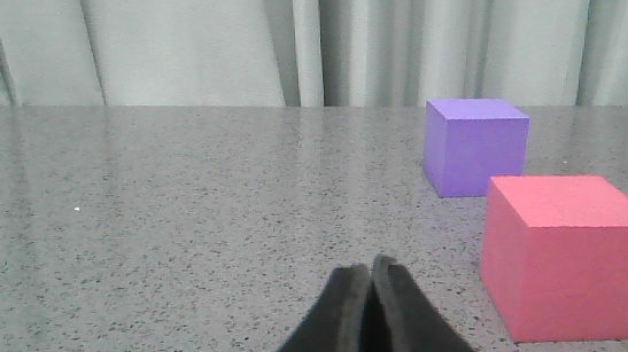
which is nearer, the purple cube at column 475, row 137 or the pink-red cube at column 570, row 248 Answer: It's the pink-red cube.
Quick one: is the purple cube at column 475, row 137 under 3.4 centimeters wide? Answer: No.
